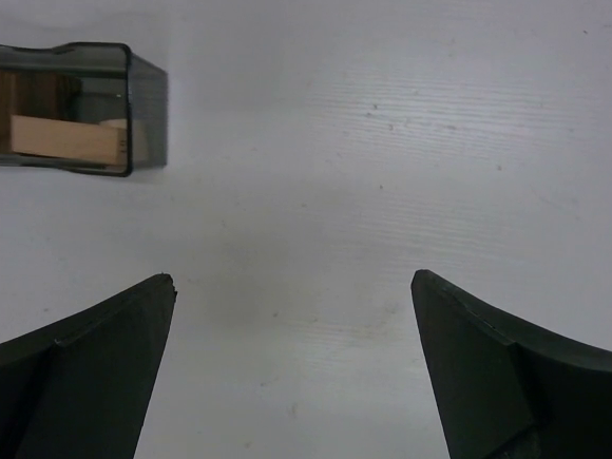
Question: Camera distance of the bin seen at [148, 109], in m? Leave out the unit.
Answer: 0.295

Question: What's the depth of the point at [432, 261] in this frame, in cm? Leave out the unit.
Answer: 31.8

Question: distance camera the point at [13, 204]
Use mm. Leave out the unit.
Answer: 333

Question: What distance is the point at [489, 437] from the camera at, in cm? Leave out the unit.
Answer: 8.7

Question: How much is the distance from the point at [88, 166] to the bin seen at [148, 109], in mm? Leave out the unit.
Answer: 57

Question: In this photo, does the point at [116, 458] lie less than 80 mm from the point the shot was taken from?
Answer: no

